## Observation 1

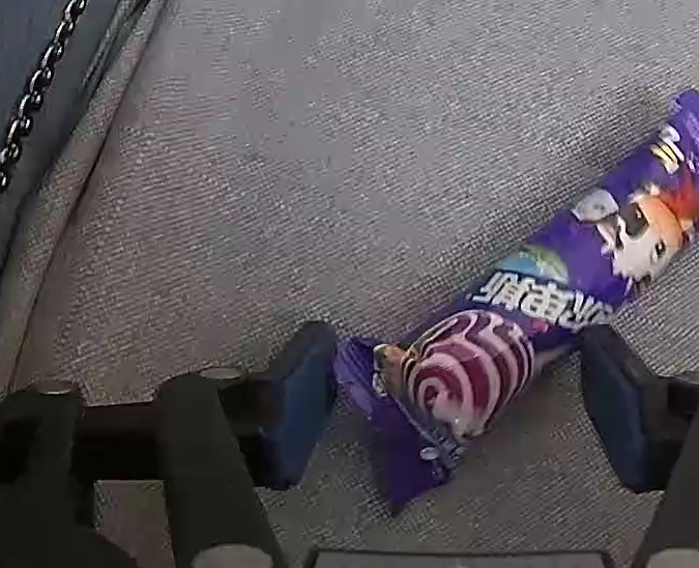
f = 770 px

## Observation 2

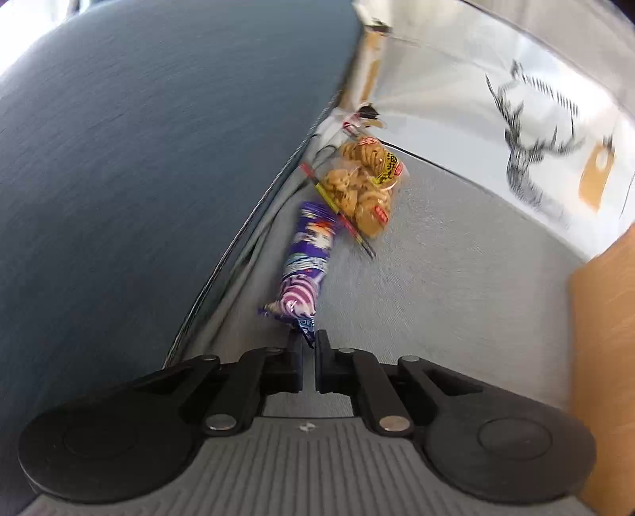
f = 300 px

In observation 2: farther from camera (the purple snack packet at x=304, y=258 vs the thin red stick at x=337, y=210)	The thin red stick.
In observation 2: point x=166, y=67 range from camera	79mm.
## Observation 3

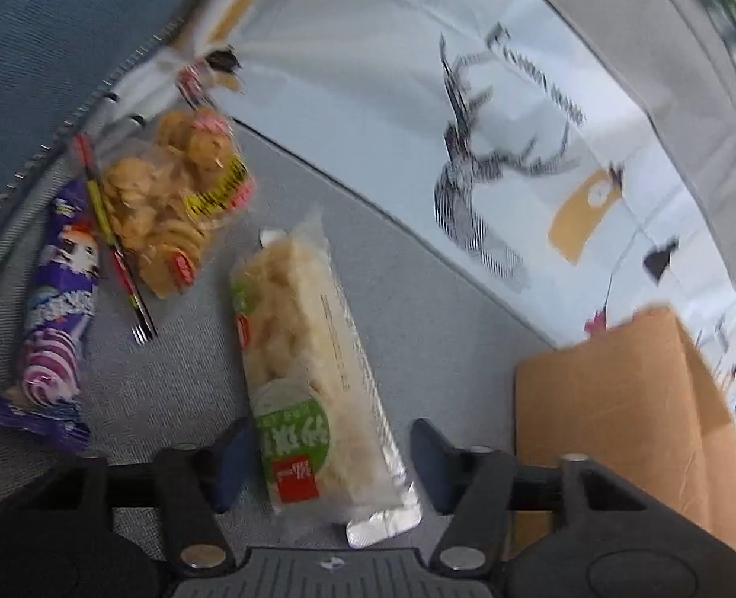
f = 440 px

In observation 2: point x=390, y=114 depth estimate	342mm.
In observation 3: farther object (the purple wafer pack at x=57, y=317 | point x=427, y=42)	Point x=427, y=42.
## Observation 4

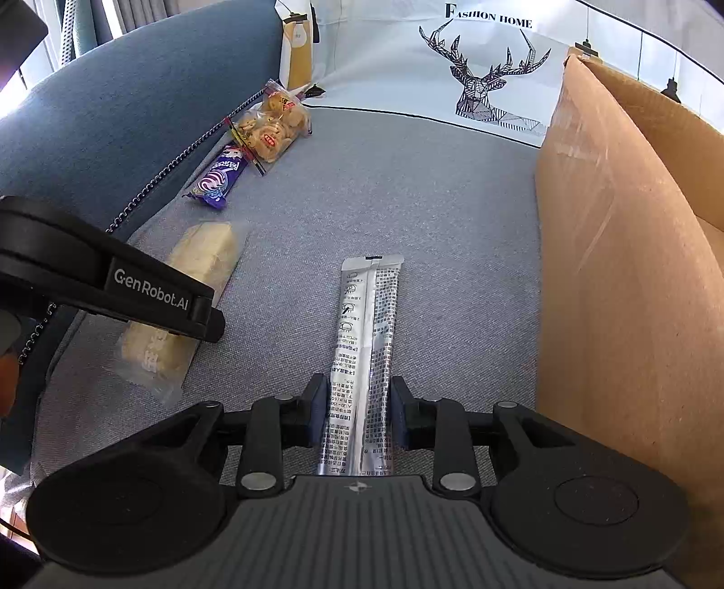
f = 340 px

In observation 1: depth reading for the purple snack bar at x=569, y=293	150mm.
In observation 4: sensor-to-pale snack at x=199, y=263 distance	190mm.
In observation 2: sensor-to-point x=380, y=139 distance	300mm.
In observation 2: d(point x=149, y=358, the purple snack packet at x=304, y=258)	107mm.
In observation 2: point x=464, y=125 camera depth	324mm.
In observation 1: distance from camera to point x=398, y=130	191mm.
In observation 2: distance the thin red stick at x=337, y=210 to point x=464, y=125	263mm.
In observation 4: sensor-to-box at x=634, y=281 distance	88mm.
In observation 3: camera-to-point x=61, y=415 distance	117mm.
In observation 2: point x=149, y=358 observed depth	109mm.
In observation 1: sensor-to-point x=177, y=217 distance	178mm.
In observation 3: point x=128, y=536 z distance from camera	115mm.
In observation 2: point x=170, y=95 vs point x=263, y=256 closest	Point x=170, y=95.
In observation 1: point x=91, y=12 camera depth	169mm.
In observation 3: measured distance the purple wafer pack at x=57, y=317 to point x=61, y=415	34mm.
